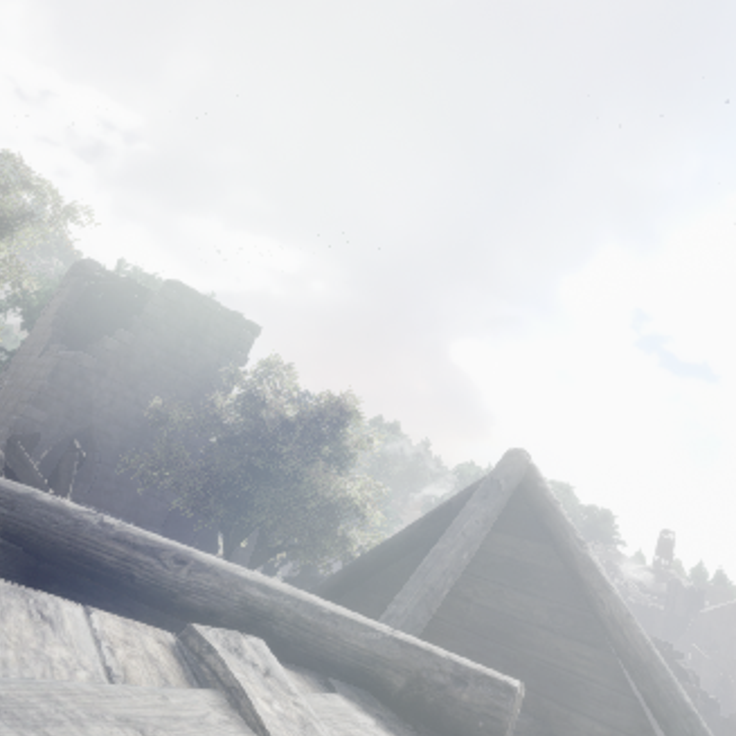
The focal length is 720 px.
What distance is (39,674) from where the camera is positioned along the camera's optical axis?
3.23 meters

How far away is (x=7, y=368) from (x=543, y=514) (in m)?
25.4

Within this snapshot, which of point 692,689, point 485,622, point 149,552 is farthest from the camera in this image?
point 692,689

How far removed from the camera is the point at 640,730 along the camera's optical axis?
28.0 ft

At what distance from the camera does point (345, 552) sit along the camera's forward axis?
23659 mm

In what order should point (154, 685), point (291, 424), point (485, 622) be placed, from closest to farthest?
point (154, 685) → point (485, 622) → point (291, 424)

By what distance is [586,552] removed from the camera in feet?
32.9

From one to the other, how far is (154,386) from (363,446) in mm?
9427

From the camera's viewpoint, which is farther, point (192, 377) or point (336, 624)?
point (192, 377)

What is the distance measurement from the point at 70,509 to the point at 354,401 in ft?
58.5

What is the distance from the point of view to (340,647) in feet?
16.7

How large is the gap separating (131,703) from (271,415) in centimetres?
1847

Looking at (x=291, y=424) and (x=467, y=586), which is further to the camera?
(x=291, y=424)

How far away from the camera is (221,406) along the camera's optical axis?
2487 centimetres

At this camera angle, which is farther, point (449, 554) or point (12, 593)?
point (449, 554)

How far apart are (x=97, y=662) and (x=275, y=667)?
985 millimetres

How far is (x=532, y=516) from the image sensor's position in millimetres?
11215

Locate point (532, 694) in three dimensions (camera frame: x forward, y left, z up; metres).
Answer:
(9.88, -2.19, -4.04)

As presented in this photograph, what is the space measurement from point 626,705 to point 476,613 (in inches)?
112

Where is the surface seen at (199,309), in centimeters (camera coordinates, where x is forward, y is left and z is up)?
(2857, 613, 244)

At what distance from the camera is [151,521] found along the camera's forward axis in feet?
92.2

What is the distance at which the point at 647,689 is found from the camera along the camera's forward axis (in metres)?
8.53

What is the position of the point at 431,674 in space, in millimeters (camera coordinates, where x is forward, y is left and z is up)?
(4868, -445, -1830)
